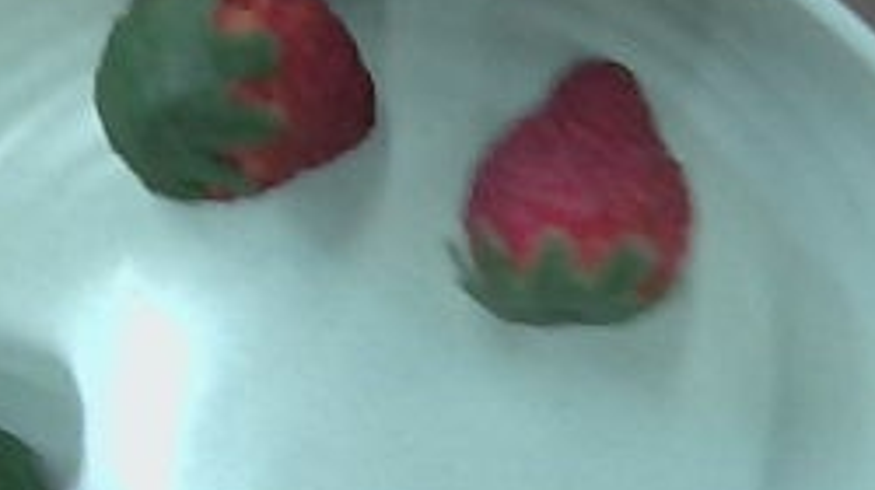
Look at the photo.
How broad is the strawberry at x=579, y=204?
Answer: Approximately 0.027 m.
